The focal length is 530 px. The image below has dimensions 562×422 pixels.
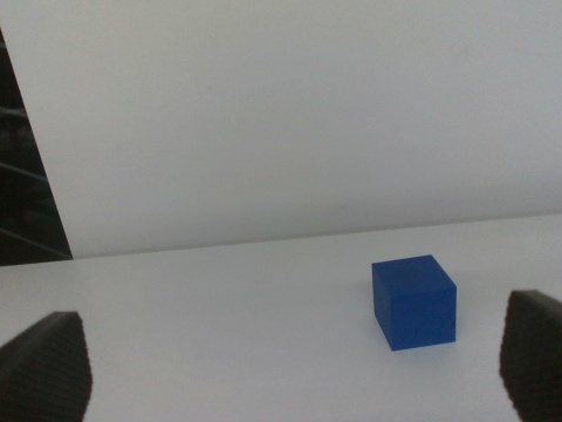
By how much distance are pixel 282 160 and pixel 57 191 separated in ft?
0.844

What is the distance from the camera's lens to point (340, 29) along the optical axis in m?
0.540

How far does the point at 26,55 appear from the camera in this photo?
0.544 metres

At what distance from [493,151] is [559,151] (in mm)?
73

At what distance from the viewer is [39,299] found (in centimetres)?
52.7

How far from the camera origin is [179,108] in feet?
1.862

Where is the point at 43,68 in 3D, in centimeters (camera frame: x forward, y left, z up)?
(55.0, 24.5, 14.7)

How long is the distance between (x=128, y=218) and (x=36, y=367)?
53.7 cm

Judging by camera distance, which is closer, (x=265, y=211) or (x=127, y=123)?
(x=127, y=123)

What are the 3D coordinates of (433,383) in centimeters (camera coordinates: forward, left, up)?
(37.0, -10.6, -12.0)

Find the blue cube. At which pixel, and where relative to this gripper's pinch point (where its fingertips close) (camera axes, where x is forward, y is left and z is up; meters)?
(412, 301), offset (0.271, -0.093, -0.037)

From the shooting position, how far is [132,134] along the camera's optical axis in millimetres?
578

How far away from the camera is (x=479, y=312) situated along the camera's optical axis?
0.436 m

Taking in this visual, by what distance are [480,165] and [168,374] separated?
40.6cm

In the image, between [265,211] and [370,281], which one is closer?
[370,281]

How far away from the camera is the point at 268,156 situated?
1.936ft

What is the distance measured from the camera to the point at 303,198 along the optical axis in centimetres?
61.0

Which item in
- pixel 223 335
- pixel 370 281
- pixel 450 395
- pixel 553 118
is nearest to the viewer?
pixel 450 395
